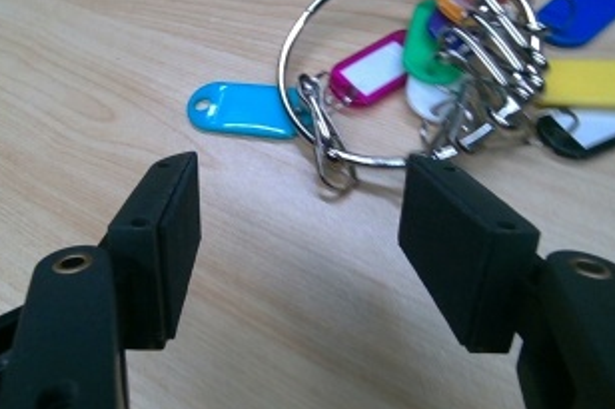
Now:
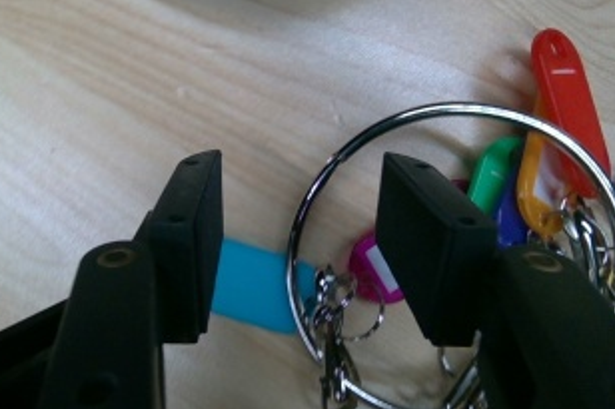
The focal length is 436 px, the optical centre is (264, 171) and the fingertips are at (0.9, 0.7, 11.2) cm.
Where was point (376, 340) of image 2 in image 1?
[362, 133]
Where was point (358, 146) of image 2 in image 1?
[324, 0]
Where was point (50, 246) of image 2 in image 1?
[108, 110]
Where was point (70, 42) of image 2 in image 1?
[136, 9]
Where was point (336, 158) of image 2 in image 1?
[307, 10]
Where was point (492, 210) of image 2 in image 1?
[428, 28]
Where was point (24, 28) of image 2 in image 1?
[109, 7]
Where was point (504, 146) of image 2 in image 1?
[428, 1]
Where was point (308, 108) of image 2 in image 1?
[289, 15]
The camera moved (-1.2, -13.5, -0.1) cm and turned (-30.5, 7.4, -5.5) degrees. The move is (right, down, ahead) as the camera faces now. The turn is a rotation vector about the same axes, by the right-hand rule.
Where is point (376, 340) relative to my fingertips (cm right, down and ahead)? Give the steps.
Match in image 1: (362, 133)
Lens distortion: small
Without the rotation = (362, 133) rotated by (30.5, -7.4, 5.5) degrees = (334, -125)
Parallax in y = -125 - 340 = -465 px
Pixels from centre = -125 - 171 = -296 px
Depth = (focal length * move down - pixels from centre * move ahead) / parallax = (436 * (-13.5) - (-296) * (-0.1)) / (-465) = (-5886 - 29.6) / (-465) = -5915.6 / (-465) = 12.7 cm
Right of the camera = (x - centre x) * depth / focal length = (376 - 264) * 12.7 / 436 = 3.3 cm
Down from the camera = (y - centre y) * depth / focal length = (340 - 171) * 12.7 / 436 = 4.9 cm
From the fingertips = (right, down, depth) - fingertips = (3.3, 4.9, 12.7) - (0.9, 0.7, 11.2) = (2.4, 4.2, 1.5) cm
If I closed now, would that point be between the fingertips? no
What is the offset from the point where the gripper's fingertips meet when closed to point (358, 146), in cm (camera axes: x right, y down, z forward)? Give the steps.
Match in image 1: (324, 0)
Lens distortion: small
Without the rotation = (324, 0) rotated by (30.5, -7.4, 5.5) degrees = (320, -369)
Parallax in y = -369 - 146 = -515 px
Pixels from centre = -369 - 171 = -540 px
Depth = (focal length * move down - pixels from centre * move ahead) / parallax = (436 * (-13.5) - (-540) * (-0.1)) / (-515) = (-5886 - 54) / (-515) = -5940 / (-515) = 11.5 cm
Right of the camera = (x - centre x) * depth / focal length = (358 - 264) * 11.5 / 436 = 2.5 cm
Down from the camera = (y - centre y) * depth / focal length = (146 - 171) * 11.5 / 436 = -0.7 cm
From the fingertips = (right, down, depth) - fingertips = (2.5, -0.7, 11.5) - (0.9, 0.7, 11.2) = (1.6, -1.4, 0.3) cm
If I closed now, would that point be between the fingertips? maybe
